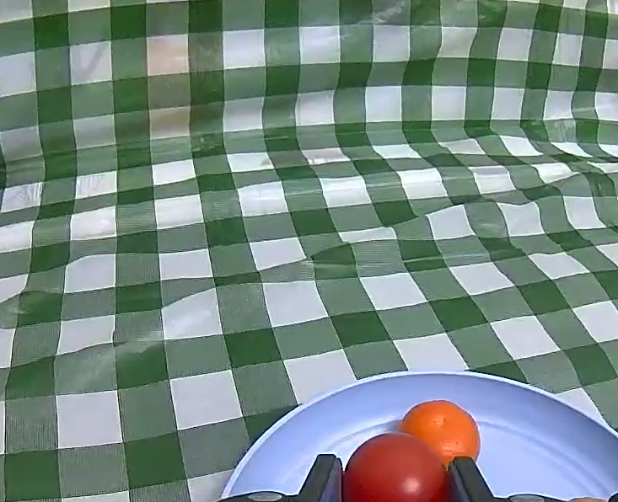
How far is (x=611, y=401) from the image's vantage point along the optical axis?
31.1 centimetres

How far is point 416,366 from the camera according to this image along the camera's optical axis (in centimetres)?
32.5

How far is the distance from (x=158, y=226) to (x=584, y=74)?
428 mm

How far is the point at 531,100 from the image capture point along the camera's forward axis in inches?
22.36

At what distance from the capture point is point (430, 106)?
549 mm

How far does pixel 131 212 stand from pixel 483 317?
251 millimetres

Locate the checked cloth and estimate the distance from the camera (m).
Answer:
(163,178), 0.474 m

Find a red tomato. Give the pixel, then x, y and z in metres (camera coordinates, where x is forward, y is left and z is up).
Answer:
(397, 500), at (0.131, -0.019, -0.056)

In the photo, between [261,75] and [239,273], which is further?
[261,75]

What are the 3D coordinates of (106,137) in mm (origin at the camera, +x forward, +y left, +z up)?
(480, 163, 92)

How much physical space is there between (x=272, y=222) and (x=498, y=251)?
0.511 feet

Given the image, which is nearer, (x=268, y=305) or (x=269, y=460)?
(x=269, y=460)

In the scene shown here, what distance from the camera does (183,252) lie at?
0.40 metres

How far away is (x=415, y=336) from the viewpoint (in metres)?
0.34

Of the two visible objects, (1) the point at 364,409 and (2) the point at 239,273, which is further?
(2) the point at 239,273

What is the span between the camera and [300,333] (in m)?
0.34

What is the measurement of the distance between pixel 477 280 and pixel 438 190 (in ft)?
0.33

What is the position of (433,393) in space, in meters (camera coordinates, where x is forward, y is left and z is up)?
(0.287, -0.059, -0.067)

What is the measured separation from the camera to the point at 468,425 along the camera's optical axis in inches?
10.21
